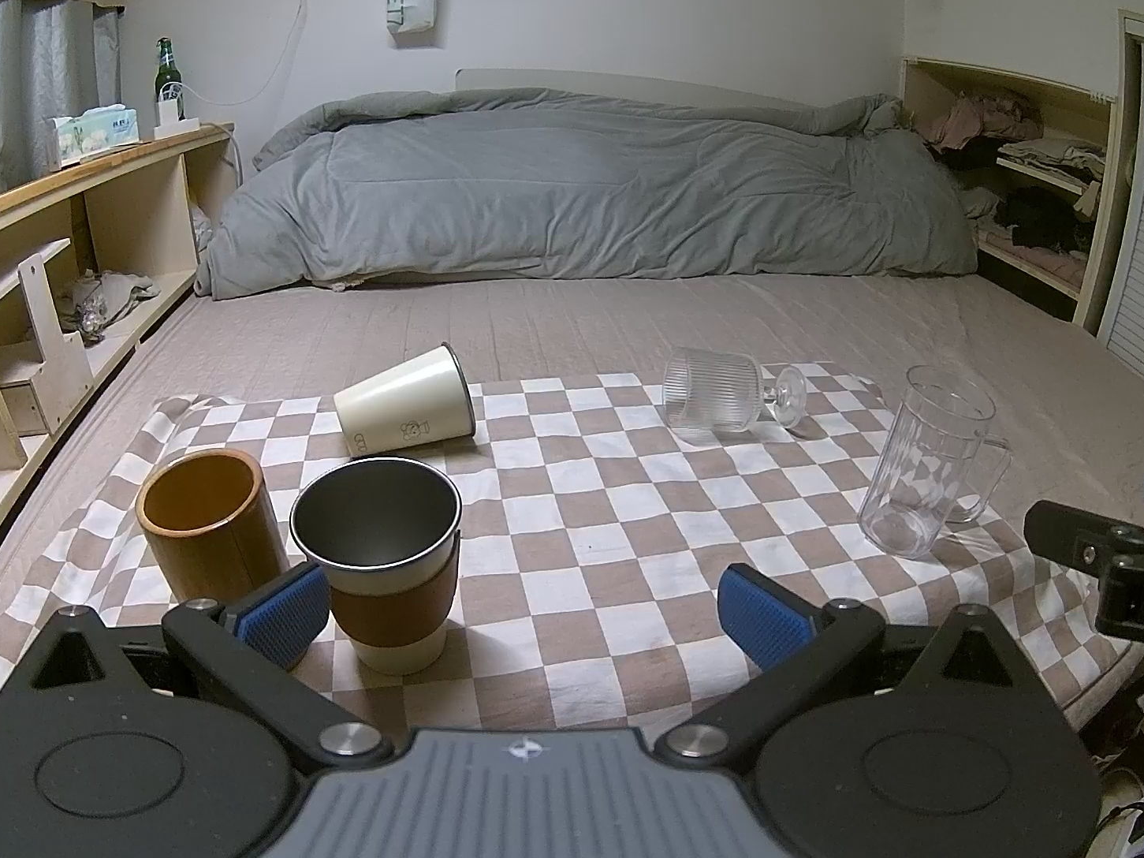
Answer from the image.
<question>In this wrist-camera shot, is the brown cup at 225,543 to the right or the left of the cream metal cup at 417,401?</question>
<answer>Left</answer>
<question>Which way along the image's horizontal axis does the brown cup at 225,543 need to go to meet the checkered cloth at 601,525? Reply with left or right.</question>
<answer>Right</answer>
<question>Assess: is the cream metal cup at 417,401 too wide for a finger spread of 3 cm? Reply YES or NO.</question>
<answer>YES</answer>
